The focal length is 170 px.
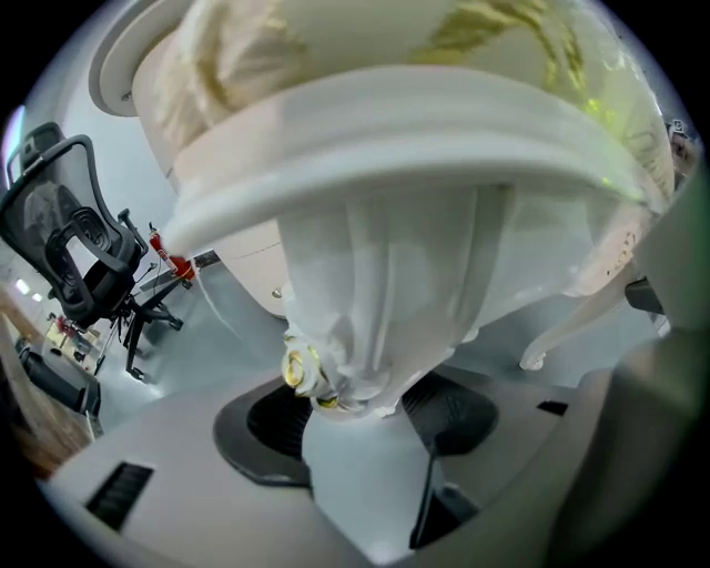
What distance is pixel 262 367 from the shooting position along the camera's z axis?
0.404 meters

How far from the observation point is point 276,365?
1.313 ft
